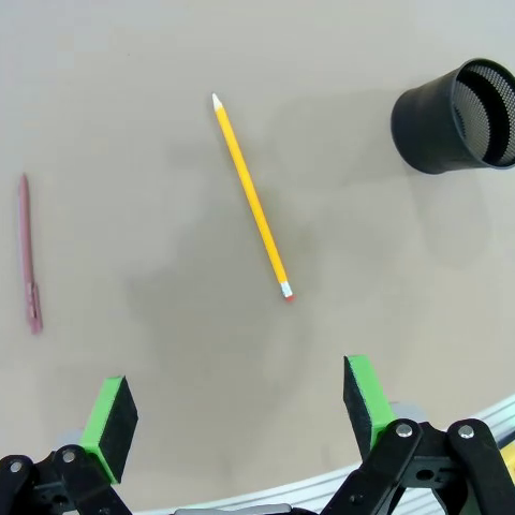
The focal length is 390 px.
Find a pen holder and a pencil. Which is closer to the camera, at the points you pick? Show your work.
Pen holder: at (465, 115), depth: about 27.8 cm
Pencil: at (251, 196), depth: about 31.3 cm
Depths: 27.8 < 31.3
Closer: pen holder
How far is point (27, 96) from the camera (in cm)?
29.2
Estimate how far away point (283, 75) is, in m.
0.302
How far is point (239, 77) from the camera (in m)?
0.301
